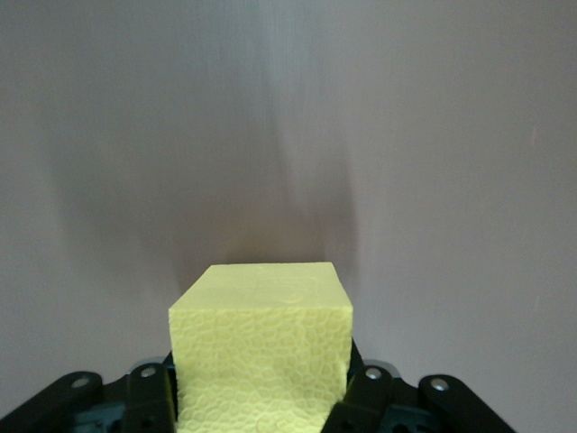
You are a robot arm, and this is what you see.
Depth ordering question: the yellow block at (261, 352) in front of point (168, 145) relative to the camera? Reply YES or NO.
YES
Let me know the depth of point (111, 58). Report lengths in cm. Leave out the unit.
16.4
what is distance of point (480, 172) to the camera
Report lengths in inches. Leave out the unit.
7.2
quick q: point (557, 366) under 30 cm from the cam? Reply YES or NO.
YES
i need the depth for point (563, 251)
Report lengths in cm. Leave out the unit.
19.0
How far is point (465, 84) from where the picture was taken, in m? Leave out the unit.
0.176
